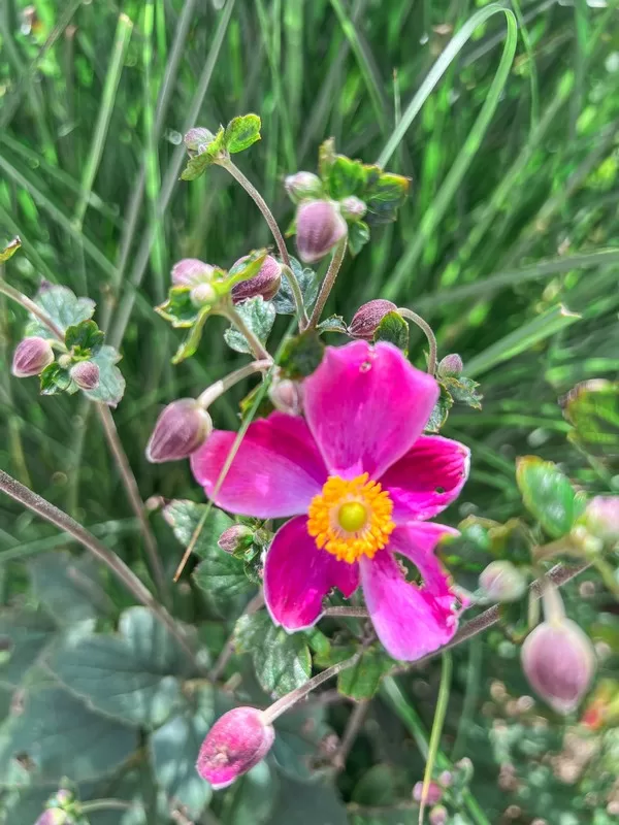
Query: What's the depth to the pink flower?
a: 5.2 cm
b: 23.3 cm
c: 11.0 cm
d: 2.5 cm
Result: b
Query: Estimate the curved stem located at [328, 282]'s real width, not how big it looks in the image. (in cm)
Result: 0.2 cm.
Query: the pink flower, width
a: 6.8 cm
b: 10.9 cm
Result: a
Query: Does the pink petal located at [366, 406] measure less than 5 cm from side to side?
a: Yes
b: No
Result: a
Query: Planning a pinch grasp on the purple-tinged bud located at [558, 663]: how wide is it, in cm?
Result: 1.2 cm.
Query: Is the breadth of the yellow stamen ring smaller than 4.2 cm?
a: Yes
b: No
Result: a
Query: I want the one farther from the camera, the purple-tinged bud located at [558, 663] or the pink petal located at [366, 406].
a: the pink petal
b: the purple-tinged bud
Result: a
